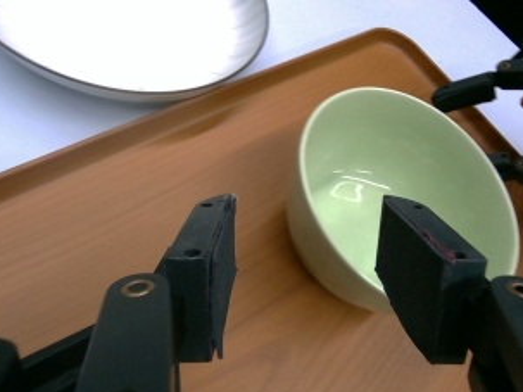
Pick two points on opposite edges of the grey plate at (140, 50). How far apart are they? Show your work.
True size ~ 13.7 cm
Edge pixels: (7, 50), (258, 50)
Size in pixels = 258 - 7 = 251 px
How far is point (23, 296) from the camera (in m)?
0.162
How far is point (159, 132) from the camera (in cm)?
21.7
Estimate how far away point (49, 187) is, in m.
0.185
